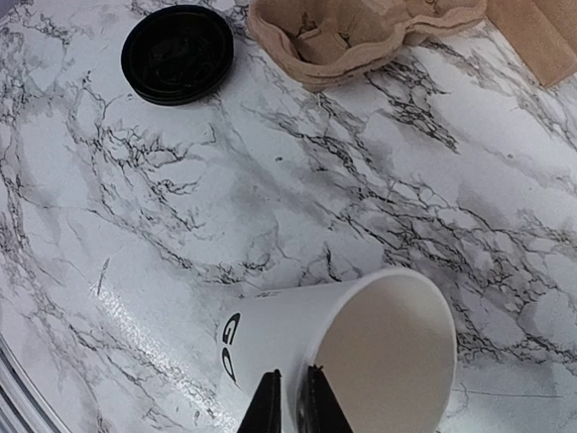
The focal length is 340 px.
the camera and point (308, 367) more than 47 mm apart?
=> Yes
What is the direct line distance between point (237, 291) and the small white paper cup @ (362, 359)?
=> About 101 mm
is point (158, 270) behind the small white paper cup @ (362, 359) depth-wise
=> Yes
I need to know if point (237, 291) is closer than 100 mm to the camera.
=> No
Looking at this photo, would you say point (116, 372) is nearer to the camera than point (51, 113)?
=> Yes
i need the depth for point (239, 197)
=> About 242 mm
distance camera point (52, 135)
=> About 255 mm
